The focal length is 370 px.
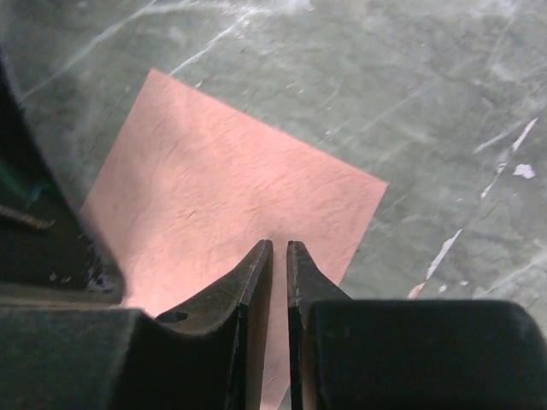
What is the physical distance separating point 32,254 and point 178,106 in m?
0.077

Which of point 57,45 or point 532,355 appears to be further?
point 57,45

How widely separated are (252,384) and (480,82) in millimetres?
148

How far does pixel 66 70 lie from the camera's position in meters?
0.160

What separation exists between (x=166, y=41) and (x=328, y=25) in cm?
6.9

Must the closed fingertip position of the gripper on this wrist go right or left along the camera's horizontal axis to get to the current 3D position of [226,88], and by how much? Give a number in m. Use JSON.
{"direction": "left", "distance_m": 0.022}

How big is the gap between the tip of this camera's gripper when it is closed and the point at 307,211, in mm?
20

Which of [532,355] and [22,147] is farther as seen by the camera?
[22,147]

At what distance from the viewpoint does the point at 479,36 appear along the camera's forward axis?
15.3 cm

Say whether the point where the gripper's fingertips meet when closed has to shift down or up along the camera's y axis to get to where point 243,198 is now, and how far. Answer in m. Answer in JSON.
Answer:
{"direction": "up", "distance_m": 0.021}

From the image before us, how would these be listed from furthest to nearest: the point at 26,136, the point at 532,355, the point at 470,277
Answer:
the point at 470,277 → the point at 26,136 → the point at 532,355

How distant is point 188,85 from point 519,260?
0.158m

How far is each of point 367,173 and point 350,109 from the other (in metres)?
0.028

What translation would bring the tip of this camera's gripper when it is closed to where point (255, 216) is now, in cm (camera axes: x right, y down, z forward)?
(-1.0, -1.3, 0.5)

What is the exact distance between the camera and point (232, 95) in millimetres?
157

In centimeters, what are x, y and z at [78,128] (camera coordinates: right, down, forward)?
(-8.2, -3.2, 15.9)

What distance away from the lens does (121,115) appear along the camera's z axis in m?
0.159

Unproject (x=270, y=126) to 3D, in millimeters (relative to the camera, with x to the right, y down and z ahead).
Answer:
(-1, -33, 155)

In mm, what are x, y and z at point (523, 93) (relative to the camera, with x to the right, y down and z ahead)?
(107, -48, 152)

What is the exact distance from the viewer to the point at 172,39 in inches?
6.22

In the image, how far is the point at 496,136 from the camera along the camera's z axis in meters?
0.152

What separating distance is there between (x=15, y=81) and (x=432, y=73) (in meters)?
0.176

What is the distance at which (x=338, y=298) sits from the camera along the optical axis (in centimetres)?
8.4

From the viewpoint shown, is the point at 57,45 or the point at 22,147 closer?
the point at 22,147

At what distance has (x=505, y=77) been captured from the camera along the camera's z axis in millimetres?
152

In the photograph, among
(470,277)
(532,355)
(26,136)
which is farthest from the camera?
(470,277)

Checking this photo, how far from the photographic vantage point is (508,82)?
0.499 ft
